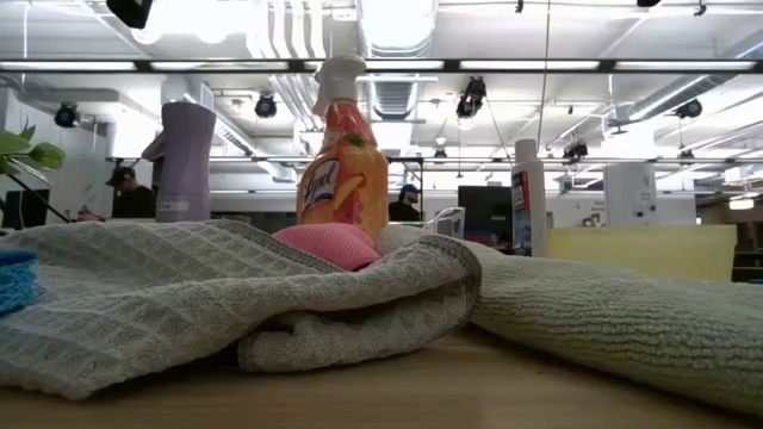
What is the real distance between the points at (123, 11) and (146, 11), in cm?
3.5
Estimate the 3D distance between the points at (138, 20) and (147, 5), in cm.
2.6
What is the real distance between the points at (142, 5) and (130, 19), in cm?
3.1
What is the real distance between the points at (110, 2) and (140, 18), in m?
0.04
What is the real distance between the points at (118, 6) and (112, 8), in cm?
0.7
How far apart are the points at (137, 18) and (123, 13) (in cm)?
1.8
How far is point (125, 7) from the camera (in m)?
0.47
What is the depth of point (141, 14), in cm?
48.3
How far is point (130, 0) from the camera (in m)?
0.47
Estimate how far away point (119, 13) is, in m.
0.46
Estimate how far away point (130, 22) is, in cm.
47.2
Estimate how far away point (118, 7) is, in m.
0.45
